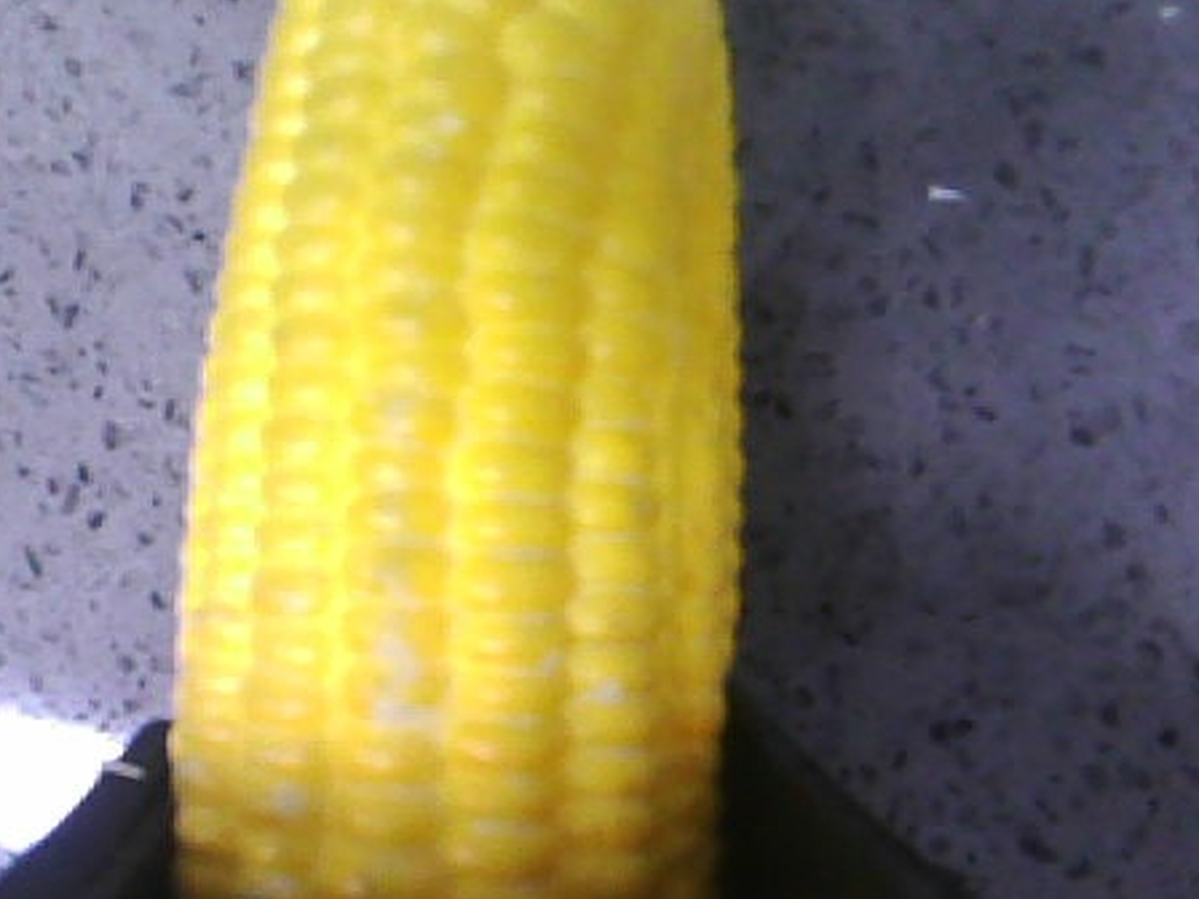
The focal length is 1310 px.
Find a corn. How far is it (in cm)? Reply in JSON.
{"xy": [464, 378], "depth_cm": 9.2}
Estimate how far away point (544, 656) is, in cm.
9.0
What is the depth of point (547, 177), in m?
0.095
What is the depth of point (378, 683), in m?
0.090
